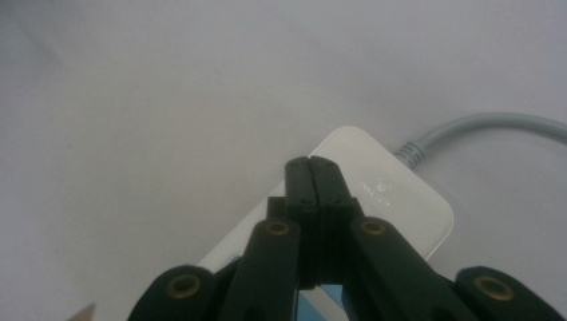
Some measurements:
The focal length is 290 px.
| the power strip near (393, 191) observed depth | 13.4 cm. |
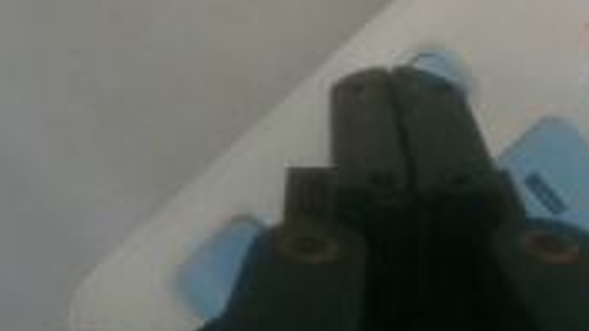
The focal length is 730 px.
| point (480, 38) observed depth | 11.9 cm. |
